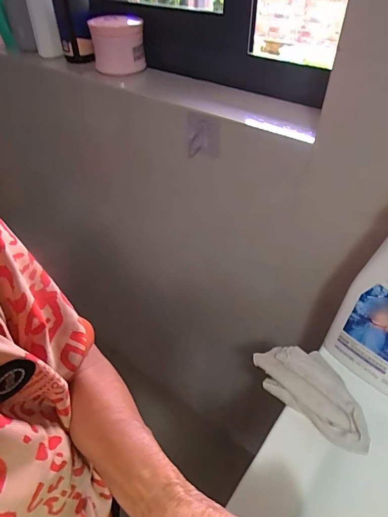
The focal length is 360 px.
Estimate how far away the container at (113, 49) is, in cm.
70.3
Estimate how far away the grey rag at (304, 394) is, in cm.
45.2
